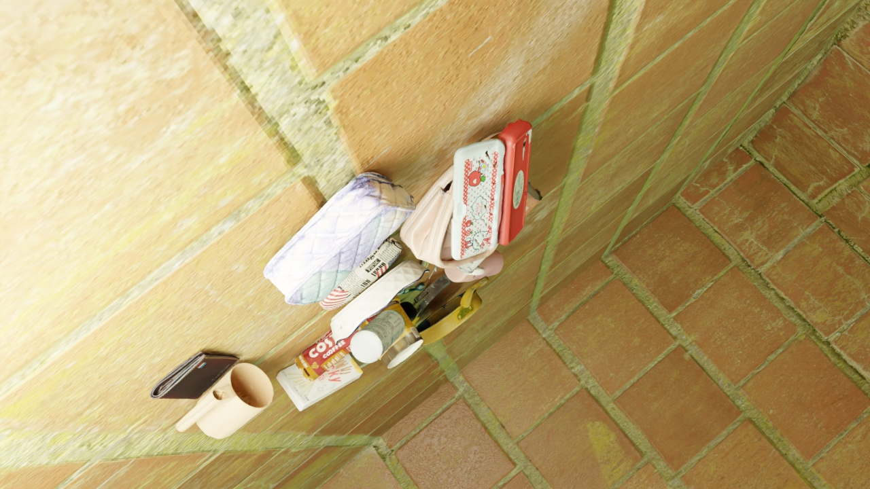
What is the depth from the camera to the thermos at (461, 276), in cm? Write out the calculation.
Opposite edges: (449, 279), (503, 259)
Physical size parallel to the image plane ≈ 13.0 cm
Size in pixels = √((503 − 449)² + (279 − 259)²) = 58 px
Focal length ≈ 620 px
Distance = focal length × physical size / size in pixels = 620 × 13.0 / 58 = 139.0 cm
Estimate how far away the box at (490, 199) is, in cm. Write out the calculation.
Opposite edges: (529, 122), (452, 258)
Physical size parallel to the image plane ≈ 23.7 cm
Size in pixels = √((529 − 452)² + (258 − 122)²) = 156 px
Distance = focal length × physical size / size in pixels = 620 × 23.7 / 156 = 94.2 cm
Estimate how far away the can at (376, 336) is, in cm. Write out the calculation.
Opposite edges: (354, 357), (402, 316)
Physical size parallel to the image plane ≈ 11.3 cm
Size in pixels = √((402 − 354)² + (357 − 316)²) = 63 px
Distance = focal length × physical size / size in pixels = 620 × 11.3 / 63 = 111.2 cm
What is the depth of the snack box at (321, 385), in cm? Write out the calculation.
Opposite edges: (286, 393), (351, 356)
Physical size parallel to the image plane ≈ 14.8 cm
Size in pixels = √((351 − 286)² + (393 − 356)²) = 75 px
Distance = focal length × physical size / size in pixels = 620 × 14.8 / 75 = 122.3 cm
